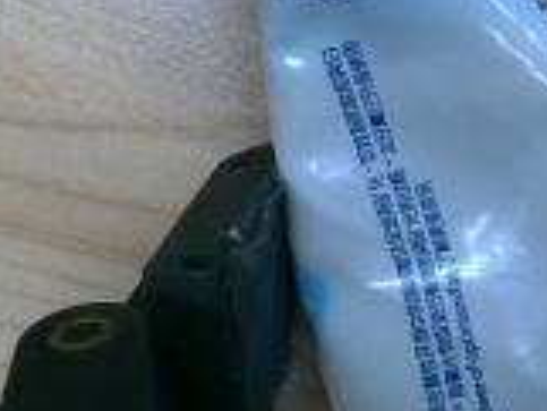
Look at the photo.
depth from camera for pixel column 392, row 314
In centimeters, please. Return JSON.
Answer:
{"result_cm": 6.9}
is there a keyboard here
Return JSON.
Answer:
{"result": false}
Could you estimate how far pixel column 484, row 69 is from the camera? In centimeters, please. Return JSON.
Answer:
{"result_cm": 6.5}
